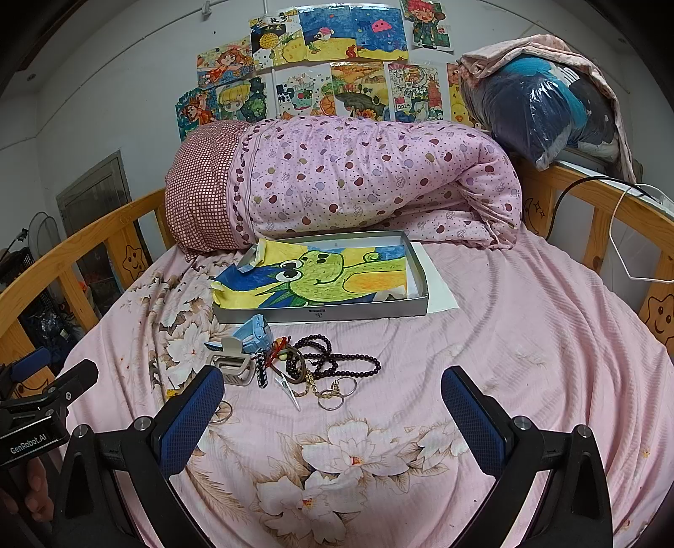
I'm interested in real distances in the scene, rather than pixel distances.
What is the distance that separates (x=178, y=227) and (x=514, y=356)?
763 millimetres

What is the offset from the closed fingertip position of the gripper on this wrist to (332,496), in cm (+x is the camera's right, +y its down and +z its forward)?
(-0.1, 13.8, 4.3)

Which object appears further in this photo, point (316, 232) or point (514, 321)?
point (316, 232)

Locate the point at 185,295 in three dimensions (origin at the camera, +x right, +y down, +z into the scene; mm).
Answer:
(-318, 3, 497)

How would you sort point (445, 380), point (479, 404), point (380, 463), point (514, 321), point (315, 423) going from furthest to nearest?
point (514, 321) > point (315, 423) > point (380, 463) > point (445, 380) > point (479, 404)

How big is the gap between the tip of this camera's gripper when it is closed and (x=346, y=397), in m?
0.166

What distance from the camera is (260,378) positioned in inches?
11.84

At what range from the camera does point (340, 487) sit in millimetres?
177

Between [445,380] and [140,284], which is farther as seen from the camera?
[140,284]

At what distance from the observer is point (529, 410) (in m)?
0.196

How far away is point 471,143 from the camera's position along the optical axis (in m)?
0.410

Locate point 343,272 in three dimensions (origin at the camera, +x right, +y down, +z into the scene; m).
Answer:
(0.021, -0.041, 0.498)

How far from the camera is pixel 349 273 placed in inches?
19.37

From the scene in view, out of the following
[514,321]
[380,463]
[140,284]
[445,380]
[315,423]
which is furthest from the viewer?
[140,284]

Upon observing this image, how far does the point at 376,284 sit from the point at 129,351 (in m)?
0.465

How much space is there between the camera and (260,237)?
22.77 inches

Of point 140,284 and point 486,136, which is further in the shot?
point 140,284

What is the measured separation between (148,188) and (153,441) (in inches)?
63.77

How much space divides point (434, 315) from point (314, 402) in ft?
0.708

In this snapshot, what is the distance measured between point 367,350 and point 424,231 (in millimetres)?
357

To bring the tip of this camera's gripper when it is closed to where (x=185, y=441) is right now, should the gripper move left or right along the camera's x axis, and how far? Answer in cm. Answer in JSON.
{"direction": "left", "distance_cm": 5.1}

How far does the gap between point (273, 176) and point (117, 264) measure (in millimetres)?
460

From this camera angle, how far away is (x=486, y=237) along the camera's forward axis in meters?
0.481

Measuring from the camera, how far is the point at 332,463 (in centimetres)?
21.0

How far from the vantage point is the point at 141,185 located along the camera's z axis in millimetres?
1116

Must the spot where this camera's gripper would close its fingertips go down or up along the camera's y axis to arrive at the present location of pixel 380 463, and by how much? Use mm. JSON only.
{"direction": "down", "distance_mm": 111}

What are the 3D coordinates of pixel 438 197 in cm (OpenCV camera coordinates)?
(25.1, -22.8, 55.0)
